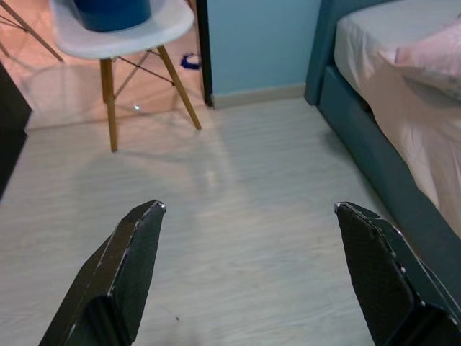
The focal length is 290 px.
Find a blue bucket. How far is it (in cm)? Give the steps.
Pixel: (112, 11)
Endpoints: (80, 16), (150, 16)
Size in pixels = 150 - 80 = 70 px
True size: about 20.3 cm
Distance = focal length * true size / size in pixels = 290 * 20.3 / 70 = 84.1 cm
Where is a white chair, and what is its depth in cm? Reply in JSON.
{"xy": [130, 43], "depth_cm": 82.1}
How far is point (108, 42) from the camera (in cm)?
82.0
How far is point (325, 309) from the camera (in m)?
0.770
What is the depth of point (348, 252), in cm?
9.9
